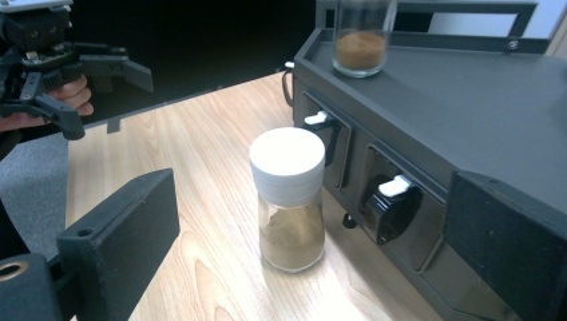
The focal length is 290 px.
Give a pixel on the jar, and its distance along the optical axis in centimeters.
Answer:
(290, 199), 23.9 centimeters

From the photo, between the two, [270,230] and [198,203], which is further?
[198,203]

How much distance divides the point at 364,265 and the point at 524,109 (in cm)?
21.8

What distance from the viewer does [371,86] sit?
319 millimetres

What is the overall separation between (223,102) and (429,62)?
0.39 meters

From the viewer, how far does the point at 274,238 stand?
0.27 meters

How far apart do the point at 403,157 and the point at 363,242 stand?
145 millimetres

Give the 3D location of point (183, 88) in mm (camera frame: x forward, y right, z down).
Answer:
(1513, -512, -380)

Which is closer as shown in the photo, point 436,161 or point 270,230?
point 436,161

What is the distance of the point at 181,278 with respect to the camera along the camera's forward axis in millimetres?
310

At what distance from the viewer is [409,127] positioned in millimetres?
216

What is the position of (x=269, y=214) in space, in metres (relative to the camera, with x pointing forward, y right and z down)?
(0.253, -0.011, 0.046)

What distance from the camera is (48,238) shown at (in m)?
1.16

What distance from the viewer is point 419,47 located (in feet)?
1.31

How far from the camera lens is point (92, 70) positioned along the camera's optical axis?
367 millimetres

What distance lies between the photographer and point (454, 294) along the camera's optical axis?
215 mm

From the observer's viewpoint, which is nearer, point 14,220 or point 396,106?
point 396,106
